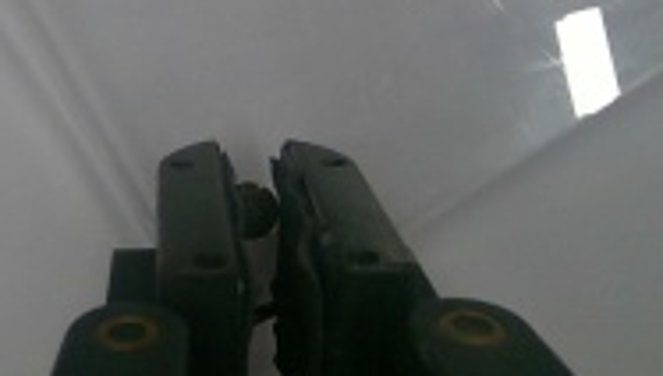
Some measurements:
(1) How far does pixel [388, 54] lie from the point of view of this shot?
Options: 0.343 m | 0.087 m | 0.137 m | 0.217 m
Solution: 0.137 m
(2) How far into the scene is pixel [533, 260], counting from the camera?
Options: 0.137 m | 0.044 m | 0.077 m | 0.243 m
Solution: 0.137 m
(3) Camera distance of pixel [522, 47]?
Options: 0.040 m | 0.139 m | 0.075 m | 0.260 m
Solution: 0.139 m
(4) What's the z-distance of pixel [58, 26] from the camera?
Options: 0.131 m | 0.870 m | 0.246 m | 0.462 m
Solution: 0.131 m
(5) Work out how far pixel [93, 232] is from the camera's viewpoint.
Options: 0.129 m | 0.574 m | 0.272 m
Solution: 0.129 m
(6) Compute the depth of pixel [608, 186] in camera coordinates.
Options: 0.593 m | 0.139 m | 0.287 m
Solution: 0.139 m
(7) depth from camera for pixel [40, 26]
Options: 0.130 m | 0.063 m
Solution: 0.130 m
